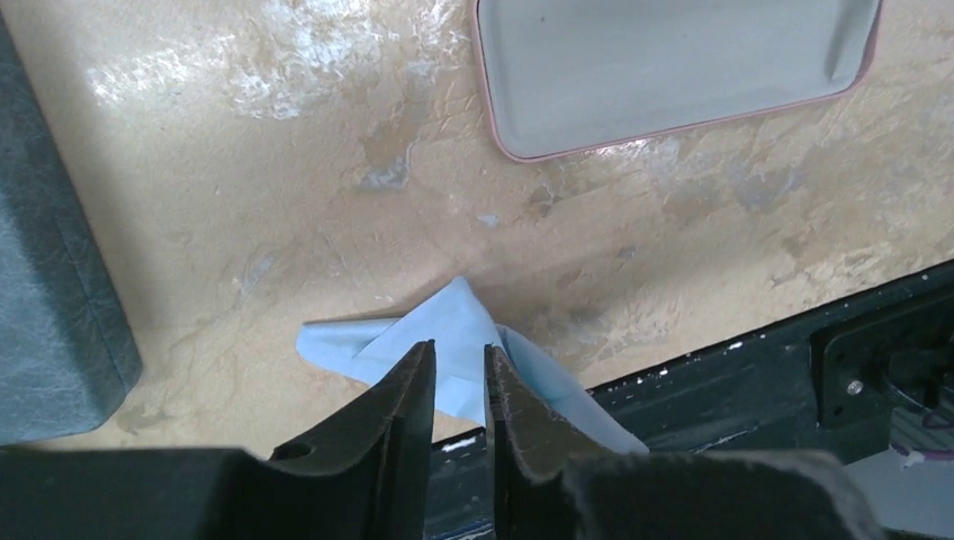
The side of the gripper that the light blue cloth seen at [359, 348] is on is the left.
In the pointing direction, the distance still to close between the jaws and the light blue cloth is 0.042 m.
